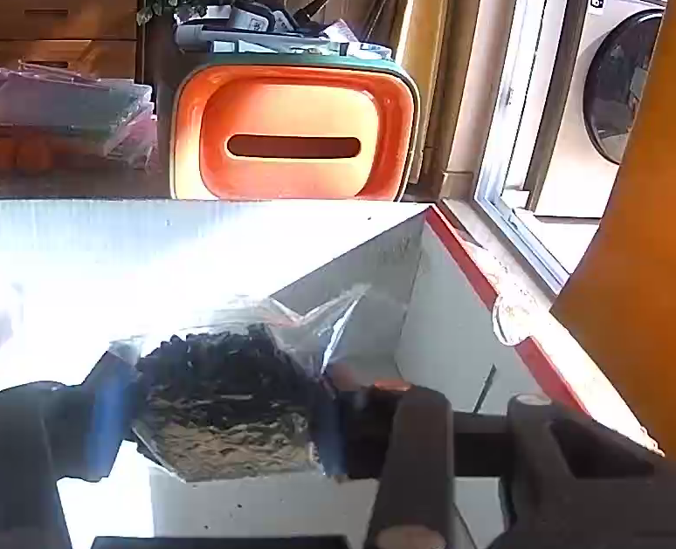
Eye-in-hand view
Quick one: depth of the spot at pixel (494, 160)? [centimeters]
172.0cm
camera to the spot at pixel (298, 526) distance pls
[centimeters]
29.0cm
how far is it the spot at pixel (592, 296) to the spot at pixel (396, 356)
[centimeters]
32.8cm
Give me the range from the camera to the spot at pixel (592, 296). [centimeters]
63.8cm
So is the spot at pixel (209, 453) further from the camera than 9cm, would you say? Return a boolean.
true
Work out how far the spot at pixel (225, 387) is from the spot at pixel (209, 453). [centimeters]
1.4cm
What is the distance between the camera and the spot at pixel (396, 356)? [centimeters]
40.4cm
